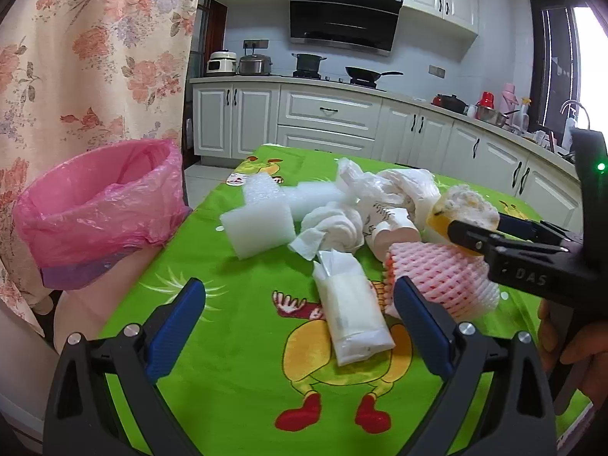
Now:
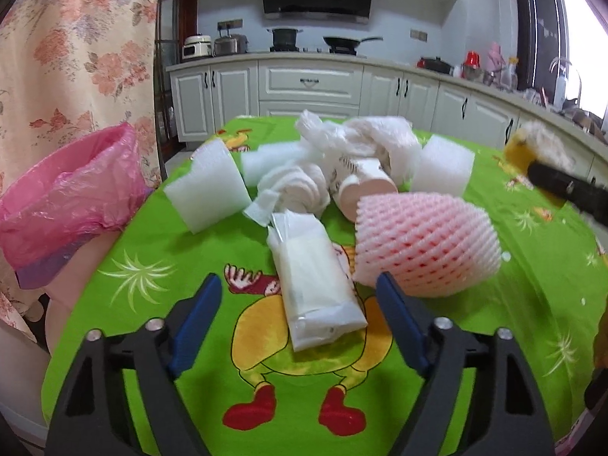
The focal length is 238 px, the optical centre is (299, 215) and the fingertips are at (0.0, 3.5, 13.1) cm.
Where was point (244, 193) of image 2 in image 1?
[292, 229]
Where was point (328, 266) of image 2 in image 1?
[366, 298]
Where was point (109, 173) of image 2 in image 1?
[160, 191]
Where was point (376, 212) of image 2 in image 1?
[408, 260]
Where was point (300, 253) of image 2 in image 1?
[345, 287]
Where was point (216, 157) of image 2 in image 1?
[267, 192]
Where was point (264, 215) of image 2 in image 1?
[309, 250]
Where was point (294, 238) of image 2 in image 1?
[339, 273]
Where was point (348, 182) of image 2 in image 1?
[381, 228]
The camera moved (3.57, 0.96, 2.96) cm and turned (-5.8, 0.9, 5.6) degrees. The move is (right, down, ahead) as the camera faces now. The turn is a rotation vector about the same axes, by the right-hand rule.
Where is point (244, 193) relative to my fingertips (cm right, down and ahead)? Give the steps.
Same point in image 1: (292, 229)
Lens distortion: small
With the camera's turn undone = (292, 229) rotated by (5.8, -0.9, -5.6) degrees = (288, 206)
Parallax in x = 288 - 244 = 44 px
Pixels from centre = 288 - 299 = -11 px
Depth = (focal length * move right - pixels from centre * move ahead) / parallax = (238 * 3.57 - (-11) * 2.96) / 44 = (849.66 - (-32.56)) / 44 = 882.22 / 44 = 20.1 cm
Right of the camera = (x - centre x) * depth / focal length = (244 - 299) * 20.1 / 238 = -4.6 cm
Down from the camera = (y - centre y) * depth / focal length = (193 - 215) * 20.1 / 238 = -1.9 cm
From the fingertips = (right, down, depth) - fingertips = (-4.6, -1.9, 20.1) - (0.0, 3.5, 13.1) = (-4.6, -5.4, 7.0) cm
Between the fingers? no
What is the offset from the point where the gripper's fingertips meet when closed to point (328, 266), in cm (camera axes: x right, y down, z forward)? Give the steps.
Same point in image 1: (366, 298)
Lens distortion: too large to triangulate
Depth: about 14.2 cm
Right of the camera = (x - centre x) * depth / focal length = (328 - 299) * 14.2 / 238 = 1.7 cm
Down from the camera = (y - centre y) * depth / focal length = (266 - 215) * 14.2 / 238 = 3.0 cm
From the fingertips = (right, down, depth) - fingertips = (1.7, 3.0, 14.2) - (0.0, 3.5, 13.1) = (1.7, -0.5, 1.1) cm
Between the fingers? maybe
